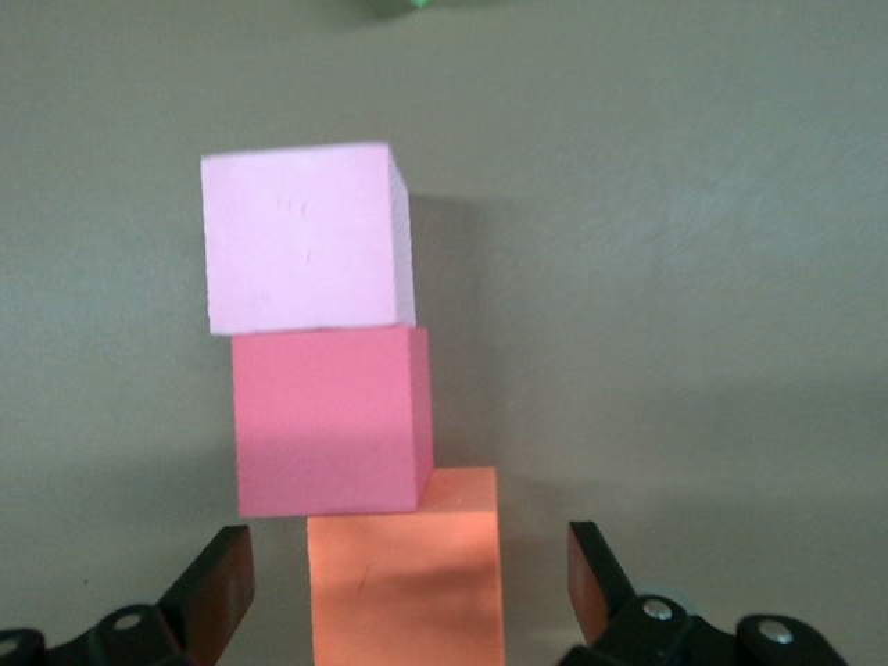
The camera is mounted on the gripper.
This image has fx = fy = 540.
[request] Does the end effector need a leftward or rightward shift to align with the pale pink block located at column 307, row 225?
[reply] left
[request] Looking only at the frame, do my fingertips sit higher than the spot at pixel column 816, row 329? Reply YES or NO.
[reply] NO
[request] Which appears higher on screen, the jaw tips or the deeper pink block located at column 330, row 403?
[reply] the deeper pink block located at column 330, row 403
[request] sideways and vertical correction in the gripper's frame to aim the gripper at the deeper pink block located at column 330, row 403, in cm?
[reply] 2.6 left, 3.7 up
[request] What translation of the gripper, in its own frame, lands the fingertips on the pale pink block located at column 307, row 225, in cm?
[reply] 3.4 left, 9.4 up, 2.2 forward
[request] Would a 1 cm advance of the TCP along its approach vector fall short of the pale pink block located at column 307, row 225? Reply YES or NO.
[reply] YES
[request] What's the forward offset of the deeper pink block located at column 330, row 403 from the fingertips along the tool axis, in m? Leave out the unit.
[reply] 0.014
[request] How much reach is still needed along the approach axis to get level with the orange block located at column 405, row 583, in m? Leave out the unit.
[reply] 0.006
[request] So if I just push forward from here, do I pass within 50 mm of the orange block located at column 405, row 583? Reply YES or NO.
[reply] YES
